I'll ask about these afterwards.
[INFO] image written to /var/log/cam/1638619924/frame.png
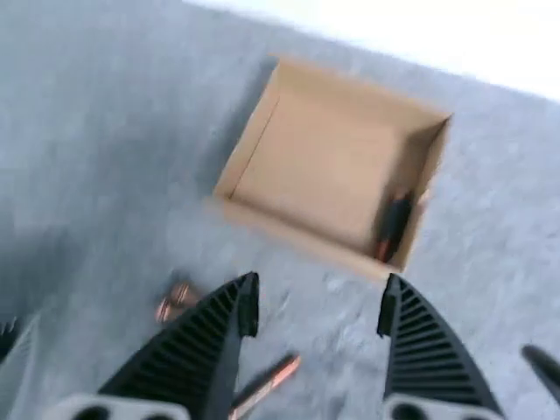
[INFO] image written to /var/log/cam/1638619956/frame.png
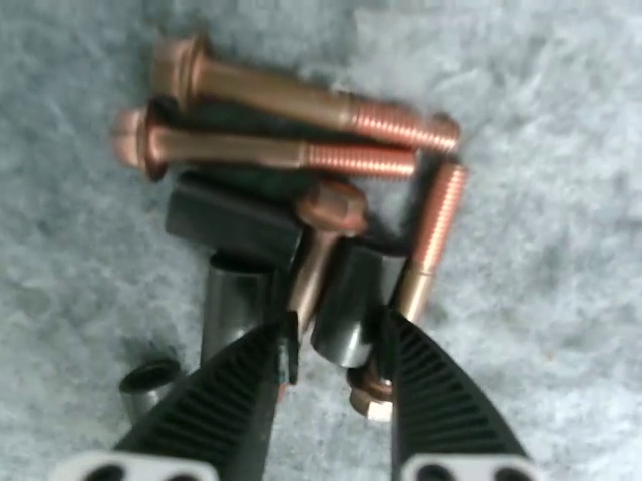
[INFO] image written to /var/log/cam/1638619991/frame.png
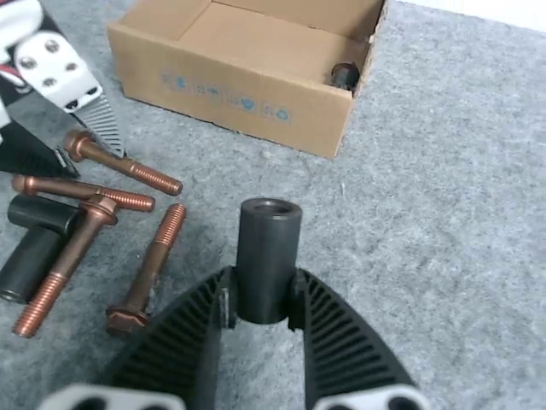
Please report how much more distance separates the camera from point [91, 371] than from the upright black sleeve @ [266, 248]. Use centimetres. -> About 4.7 centimetres.
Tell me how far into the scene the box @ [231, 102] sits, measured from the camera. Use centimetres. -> About 23.5 centimetres from the camera.
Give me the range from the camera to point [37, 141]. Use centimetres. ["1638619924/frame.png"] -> Maybe 37.0 centimetres.
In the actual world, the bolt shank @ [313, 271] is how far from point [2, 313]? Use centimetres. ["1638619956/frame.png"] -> 10.0 centimetres or so.
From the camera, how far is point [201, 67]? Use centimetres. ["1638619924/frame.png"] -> I'd say 39.7 centimetres.
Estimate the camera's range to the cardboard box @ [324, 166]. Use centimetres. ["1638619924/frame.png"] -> About 35.9 centimetres.
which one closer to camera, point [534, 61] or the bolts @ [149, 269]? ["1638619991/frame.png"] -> It's the bolts @ [149, 269].
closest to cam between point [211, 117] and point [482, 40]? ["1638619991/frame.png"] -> The nearer one is point [211, 117].
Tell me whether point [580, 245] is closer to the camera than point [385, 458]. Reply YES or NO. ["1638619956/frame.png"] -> YES
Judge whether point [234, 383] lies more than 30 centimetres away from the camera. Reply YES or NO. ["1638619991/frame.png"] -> NO
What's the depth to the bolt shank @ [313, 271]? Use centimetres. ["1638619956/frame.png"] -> It's 12.0 centimetres away.
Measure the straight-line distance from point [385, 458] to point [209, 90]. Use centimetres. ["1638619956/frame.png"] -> Looks like 12.2 centimetres.
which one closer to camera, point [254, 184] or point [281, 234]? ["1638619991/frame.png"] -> Closer: point [281, 234]
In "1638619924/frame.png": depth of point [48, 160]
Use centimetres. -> I'd say 36.4 centimetres.
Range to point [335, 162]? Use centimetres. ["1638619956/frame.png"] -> Somewhere near 11.2 centimetres.
